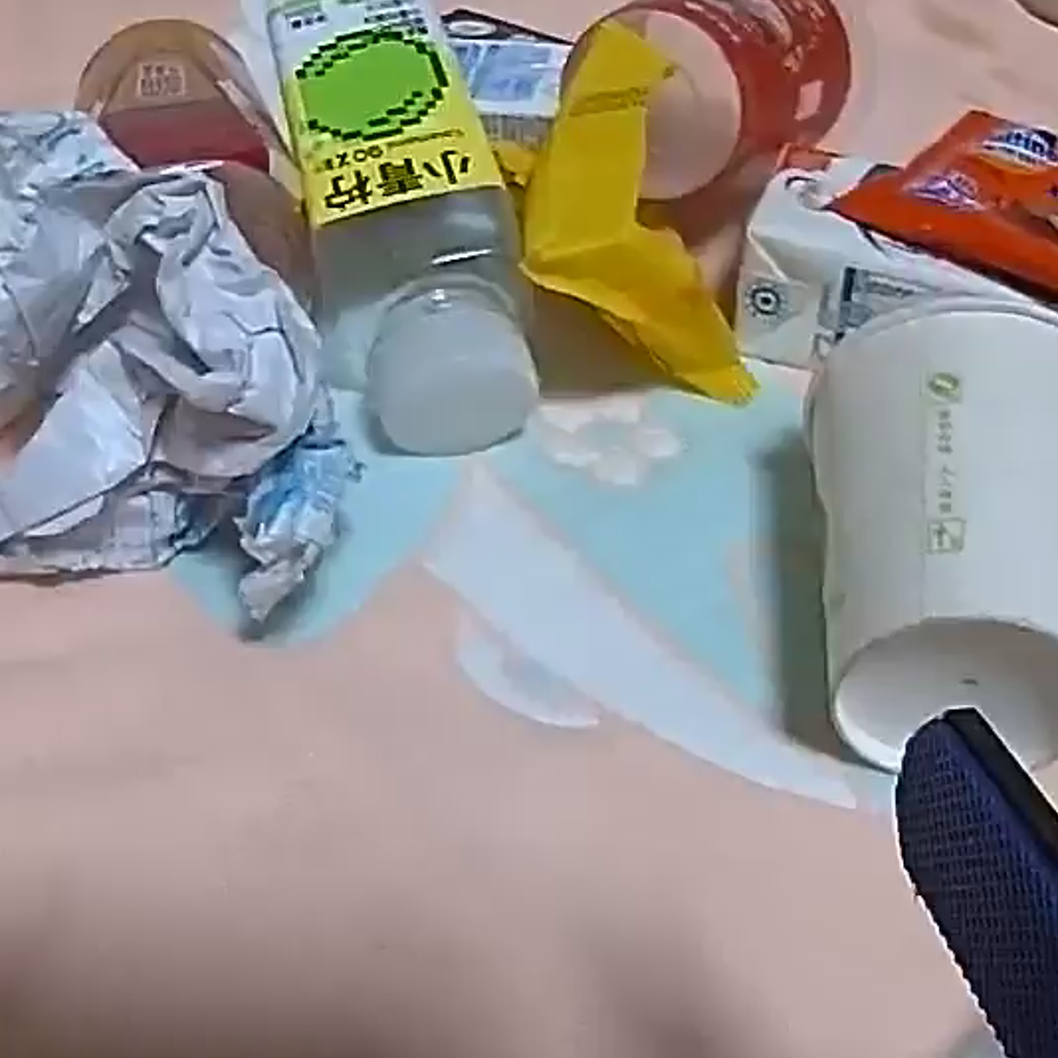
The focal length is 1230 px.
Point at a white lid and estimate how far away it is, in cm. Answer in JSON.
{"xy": [446, 379], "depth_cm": 29.1}
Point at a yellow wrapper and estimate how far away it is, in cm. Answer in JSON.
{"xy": [589, 246], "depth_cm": 27.9}
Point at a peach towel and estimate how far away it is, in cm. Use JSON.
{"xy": [357, 1051], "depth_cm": 17.6}
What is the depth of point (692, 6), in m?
0.325
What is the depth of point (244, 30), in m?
0.553
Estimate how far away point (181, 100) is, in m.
0.340
